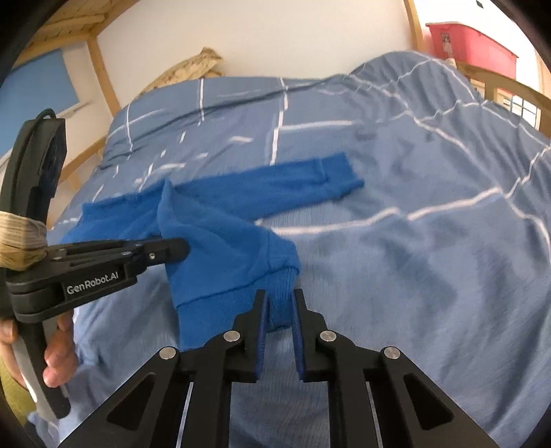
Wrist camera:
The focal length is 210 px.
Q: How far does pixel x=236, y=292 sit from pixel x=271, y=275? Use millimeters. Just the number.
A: 26
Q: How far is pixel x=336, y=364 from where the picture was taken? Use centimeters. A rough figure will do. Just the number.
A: 6
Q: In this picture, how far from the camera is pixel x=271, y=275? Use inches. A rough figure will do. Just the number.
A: 5
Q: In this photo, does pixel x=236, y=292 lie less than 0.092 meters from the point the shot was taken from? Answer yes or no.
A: No.
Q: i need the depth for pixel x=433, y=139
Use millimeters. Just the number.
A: 262
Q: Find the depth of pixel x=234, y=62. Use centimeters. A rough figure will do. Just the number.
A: 79
